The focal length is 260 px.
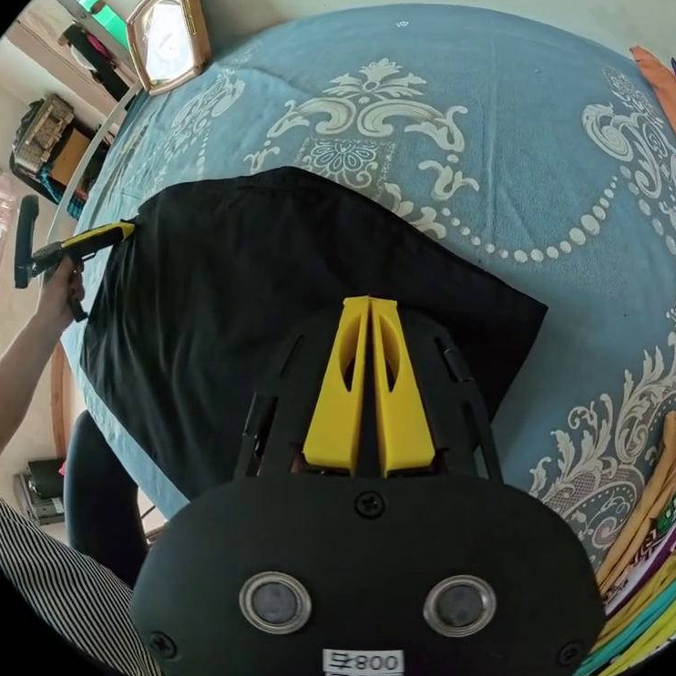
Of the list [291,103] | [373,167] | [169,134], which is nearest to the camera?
[373,167]

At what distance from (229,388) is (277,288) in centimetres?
12.2

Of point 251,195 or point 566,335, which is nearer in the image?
point 566,335

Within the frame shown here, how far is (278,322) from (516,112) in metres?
0.376

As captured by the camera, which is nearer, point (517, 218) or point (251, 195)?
point (517, 218)

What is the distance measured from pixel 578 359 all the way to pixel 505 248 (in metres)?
0.121

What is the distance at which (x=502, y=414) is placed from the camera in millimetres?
179

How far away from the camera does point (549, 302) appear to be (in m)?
0.170

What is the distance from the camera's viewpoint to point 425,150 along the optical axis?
0.721 ft

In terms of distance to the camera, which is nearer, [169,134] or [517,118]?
[517,118]

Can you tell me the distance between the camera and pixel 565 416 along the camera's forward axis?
0.158 m

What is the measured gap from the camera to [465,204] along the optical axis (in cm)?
20.3

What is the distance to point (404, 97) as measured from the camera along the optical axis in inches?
9.06

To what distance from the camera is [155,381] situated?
323 mm

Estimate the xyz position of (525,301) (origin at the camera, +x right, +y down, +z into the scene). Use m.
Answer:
(0.152, -0.027, 0.171)

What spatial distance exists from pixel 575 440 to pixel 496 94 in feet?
1.332

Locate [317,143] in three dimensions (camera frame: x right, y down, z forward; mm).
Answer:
(-34, -247, 270)

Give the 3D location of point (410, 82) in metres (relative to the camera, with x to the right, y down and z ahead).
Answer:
(0.088, -0.347, 0.227)

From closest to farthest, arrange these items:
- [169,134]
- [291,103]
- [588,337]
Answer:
[588,337]
[291,103]
[169,134]

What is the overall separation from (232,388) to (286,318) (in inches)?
3.98

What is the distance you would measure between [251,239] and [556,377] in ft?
1.117

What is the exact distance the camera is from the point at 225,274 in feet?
0.952

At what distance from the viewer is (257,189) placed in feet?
0.919
